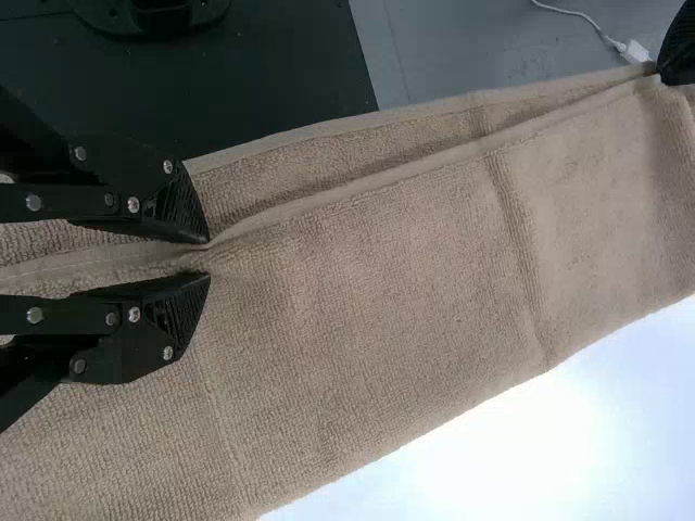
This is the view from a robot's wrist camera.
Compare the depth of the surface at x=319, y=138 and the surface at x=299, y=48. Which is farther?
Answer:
The surface at x=299, y=48
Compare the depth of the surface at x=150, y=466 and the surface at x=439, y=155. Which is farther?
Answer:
The surface at x=439, y=155
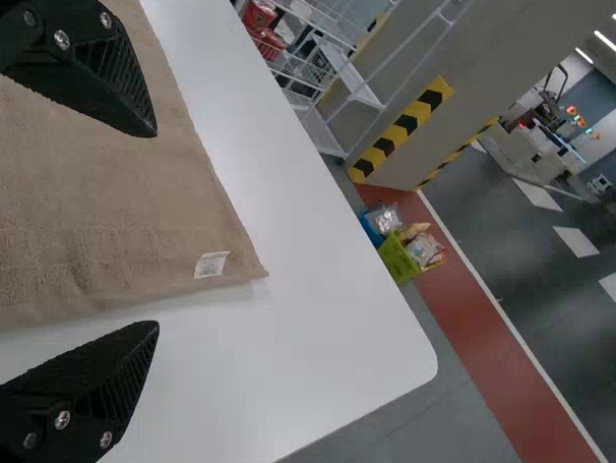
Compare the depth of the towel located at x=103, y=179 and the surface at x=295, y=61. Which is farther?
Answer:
The surface at x=295, y=61
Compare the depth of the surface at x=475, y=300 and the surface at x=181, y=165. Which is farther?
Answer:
The surface at x=475, y=300
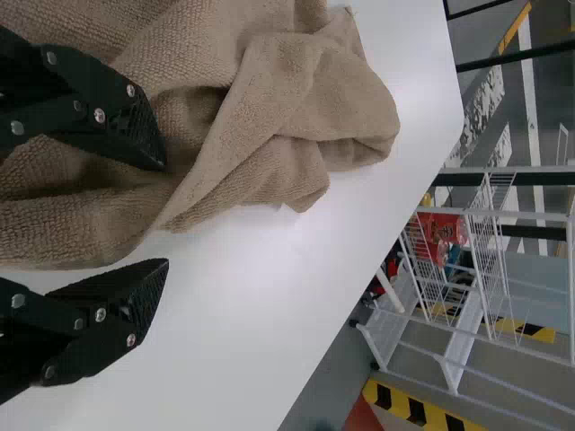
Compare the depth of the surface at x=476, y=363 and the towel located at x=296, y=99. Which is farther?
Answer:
The surface at x=476, y=363
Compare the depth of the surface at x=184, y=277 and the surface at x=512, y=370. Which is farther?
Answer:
The surface at x=512, y=370
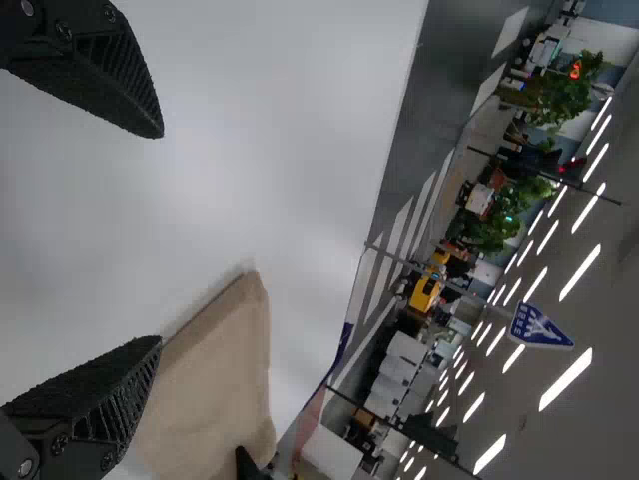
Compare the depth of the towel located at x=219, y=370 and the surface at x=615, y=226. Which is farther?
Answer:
The surface at x=615, y=226
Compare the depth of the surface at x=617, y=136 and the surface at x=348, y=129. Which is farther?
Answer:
The surface at x=617, y=136
